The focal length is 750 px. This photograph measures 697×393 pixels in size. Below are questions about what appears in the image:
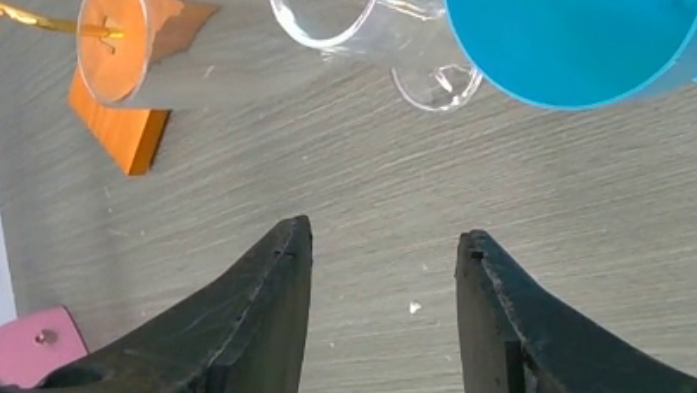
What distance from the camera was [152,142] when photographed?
0.637 metres

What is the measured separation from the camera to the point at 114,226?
71.3 centimetres

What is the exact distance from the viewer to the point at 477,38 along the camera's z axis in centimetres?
23.4

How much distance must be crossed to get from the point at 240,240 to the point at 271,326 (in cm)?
49.2

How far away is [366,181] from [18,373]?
434 mm

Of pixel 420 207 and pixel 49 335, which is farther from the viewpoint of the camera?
pixel 49 335

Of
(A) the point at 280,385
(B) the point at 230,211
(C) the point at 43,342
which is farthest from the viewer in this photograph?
(C) the point at 43,342

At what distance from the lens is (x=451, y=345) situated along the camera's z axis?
1.490ft

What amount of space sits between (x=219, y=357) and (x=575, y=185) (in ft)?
1.094

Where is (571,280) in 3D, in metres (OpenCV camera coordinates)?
(0.119, 0.044, 0.393)

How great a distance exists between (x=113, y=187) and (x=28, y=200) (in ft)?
0.589

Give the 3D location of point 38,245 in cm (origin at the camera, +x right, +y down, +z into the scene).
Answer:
(-33.0, 5.1, 82.6)

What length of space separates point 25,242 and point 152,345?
32.76 inches

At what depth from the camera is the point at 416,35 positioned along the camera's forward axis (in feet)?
0.856

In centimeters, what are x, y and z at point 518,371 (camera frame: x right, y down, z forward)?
(1.7, 1.8, 7.6)

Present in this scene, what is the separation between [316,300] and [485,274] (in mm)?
430

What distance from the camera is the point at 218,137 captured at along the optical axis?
592 mm

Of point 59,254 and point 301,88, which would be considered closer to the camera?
point 301,88

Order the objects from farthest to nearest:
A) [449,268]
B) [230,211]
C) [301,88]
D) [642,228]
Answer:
1. [230,211]
2. [301,88]
3. [449,268]
4. [642,228]

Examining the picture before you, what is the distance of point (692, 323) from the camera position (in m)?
0.351

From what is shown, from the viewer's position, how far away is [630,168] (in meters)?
0.364

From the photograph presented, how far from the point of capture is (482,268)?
4.47 inches
